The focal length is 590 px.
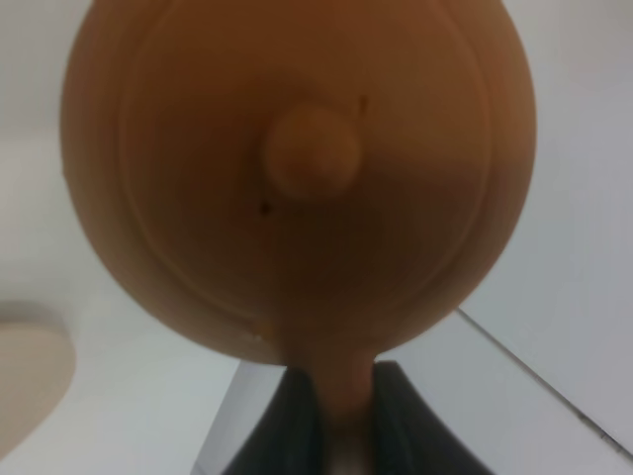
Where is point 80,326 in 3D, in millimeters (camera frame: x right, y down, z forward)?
(-105, 38, 270)

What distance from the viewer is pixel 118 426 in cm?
37.5

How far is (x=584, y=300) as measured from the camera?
1.030 feet

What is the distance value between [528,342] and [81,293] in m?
0.234

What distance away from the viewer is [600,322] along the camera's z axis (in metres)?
0.313

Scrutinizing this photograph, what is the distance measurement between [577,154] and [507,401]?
5.82 inches

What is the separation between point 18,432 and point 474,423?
0.255 m

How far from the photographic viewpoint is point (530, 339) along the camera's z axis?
0.333m

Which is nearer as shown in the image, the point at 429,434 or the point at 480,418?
the point at 429,434

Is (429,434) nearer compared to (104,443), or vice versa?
(429,434)

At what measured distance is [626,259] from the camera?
0.300 m

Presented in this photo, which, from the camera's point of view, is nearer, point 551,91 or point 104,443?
point 551,91

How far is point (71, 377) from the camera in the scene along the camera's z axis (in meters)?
0.283

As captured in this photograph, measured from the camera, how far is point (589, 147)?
29.8cm

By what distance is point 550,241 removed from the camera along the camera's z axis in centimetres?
31.4

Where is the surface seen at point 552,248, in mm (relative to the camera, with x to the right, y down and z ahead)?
(125, 4, 315)

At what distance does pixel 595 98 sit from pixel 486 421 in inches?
7.74

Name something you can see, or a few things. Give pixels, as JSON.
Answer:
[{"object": "brown teapot", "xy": [298, 168]}]
